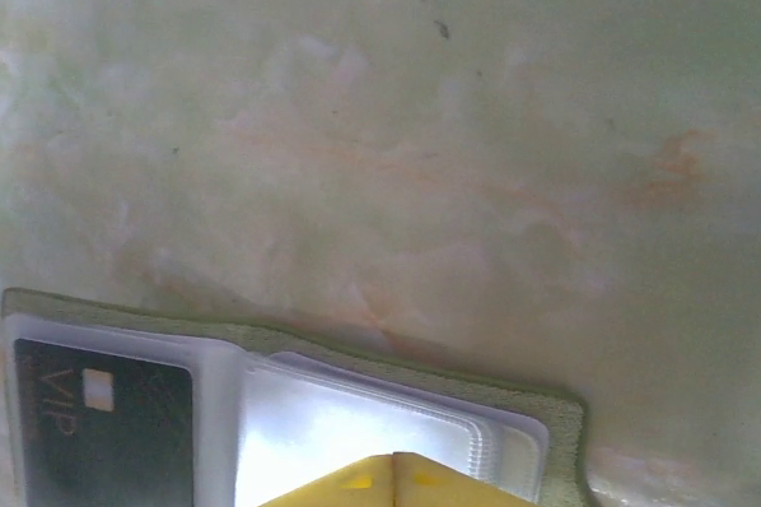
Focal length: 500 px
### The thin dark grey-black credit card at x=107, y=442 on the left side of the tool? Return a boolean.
true

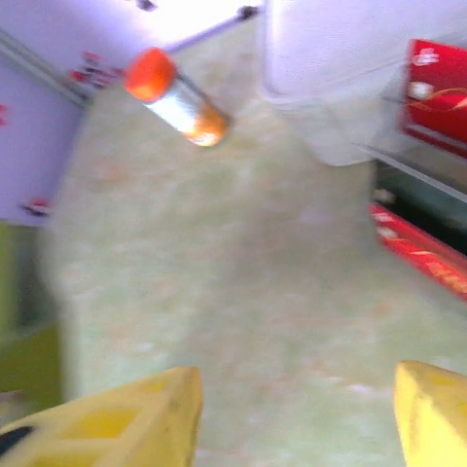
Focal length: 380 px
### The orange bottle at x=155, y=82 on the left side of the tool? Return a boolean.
true

